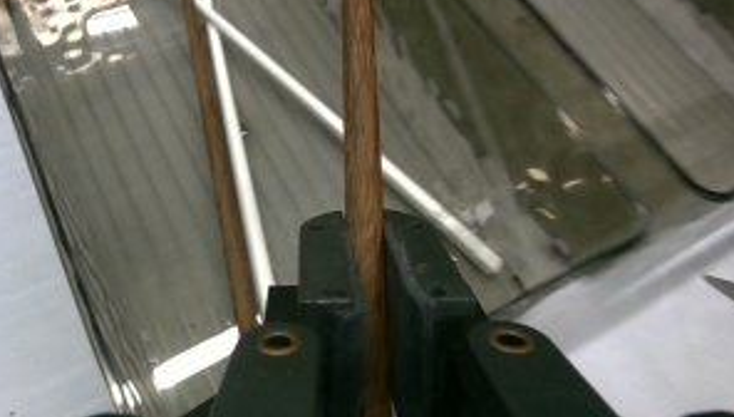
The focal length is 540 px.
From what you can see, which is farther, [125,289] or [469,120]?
[469,120]

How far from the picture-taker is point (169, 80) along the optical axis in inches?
9.86

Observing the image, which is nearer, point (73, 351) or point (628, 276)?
point (73, 351)

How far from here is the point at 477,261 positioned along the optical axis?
9.05 inches

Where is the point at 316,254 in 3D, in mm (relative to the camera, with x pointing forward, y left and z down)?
(93, 9, 8)

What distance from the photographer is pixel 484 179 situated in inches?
10.01

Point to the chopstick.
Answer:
(358, 107)

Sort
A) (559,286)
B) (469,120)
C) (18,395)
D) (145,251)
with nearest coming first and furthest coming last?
(18,395) < (145,251) < (559,286) < (469,120)

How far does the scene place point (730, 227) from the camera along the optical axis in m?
0.268

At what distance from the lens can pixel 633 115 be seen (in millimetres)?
289

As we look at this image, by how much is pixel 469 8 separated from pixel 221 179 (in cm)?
17.1

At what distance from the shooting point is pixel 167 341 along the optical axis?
195 mm

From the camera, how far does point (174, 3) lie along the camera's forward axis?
27.4 cm

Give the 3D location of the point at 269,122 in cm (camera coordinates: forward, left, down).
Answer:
(24.8, 4.6, -4.0)

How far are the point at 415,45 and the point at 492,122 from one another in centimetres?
5.7

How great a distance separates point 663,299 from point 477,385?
0.692ft

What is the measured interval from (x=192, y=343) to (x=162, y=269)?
3.3 cm

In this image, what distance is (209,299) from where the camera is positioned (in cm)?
20.5
